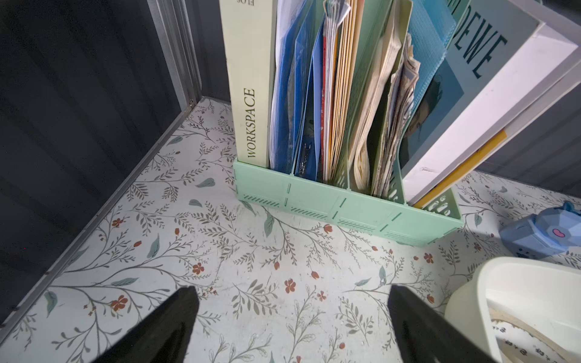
Are my fingertips within 20 centimetres of the mint-green file organizer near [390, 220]?
Answer: No
